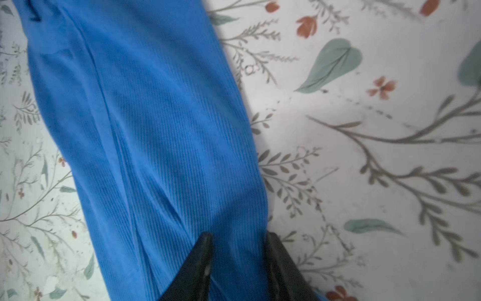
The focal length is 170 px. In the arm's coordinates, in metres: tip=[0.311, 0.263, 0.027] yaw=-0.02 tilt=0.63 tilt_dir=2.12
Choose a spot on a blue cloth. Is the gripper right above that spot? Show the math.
Blue cloth: pixel (142, 110)
Spot straight below the gripper: (238, 240)
Gap right in the image ~ -0.064 m
Gap up in the image ~ 0.075 m
Image right, in the arm's axes = (cos(yaw), sin(yaw)) = (cos(-0.02), sin(-0.02)) = (1.000, -0.020)
Image up, in the arm's axes = (-sin(yaw), cos(yaw)) = (0.020, 1.000)
Move = gap right * image right + gap up * image up = -0.064 * (1.000, -0.020) + 0.075 * (0.020, 1.000) = (-0.062, 0.076) m
New position = tip + move = (0.311, 0.263) + (-0.062, 0.076) = (0.249, 0.339) m
Distance to move = sqrt((-0.062)**2 + 0.076**2) = 0.098 m
Lined up (within 0.02 m)? 0.098 >= 0.02, so no
